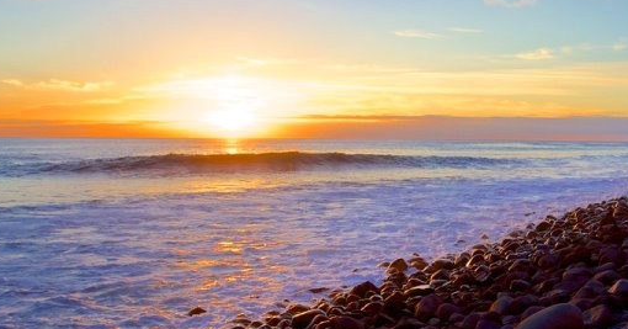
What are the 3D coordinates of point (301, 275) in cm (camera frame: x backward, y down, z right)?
(-766, 110, -9)

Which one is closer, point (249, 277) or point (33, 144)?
point (249, 277)

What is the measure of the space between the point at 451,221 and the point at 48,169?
22.4m

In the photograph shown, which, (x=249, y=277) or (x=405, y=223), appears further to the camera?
(x=405, y=223)

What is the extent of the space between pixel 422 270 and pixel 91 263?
11.6ft

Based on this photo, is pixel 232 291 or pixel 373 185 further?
pixel 373 185

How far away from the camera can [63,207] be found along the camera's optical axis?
15.0 m

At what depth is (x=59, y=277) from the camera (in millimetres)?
7762

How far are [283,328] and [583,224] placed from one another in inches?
186

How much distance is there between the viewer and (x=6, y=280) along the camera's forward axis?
773cm

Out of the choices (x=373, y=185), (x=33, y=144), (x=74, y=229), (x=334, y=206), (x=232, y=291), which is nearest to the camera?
(x=232, y=291)

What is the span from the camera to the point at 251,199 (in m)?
16.4

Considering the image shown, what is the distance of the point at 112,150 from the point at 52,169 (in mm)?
19654

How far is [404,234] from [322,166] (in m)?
21.6

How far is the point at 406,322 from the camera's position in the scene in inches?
183

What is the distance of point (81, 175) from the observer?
90.9 ft

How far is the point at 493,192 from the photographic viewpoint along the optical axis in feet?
55.2

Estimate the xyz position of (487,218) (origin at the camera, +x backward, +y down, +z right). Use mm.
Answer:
(-11725, 887, 2773)

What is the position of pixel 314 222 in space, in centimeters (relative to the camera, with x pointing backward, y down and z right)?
(-1203, 91, 6)

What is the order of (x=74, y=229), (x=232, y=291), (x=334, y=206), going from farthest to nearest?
1. (x=334, y=206)
2. (x=74, y=229)
3. (x=232, y=291)

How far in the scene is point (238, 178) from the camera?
25.3m

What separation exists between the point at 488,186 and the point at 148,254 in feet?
38.2

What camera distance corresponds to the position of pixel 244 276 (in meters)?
7.69
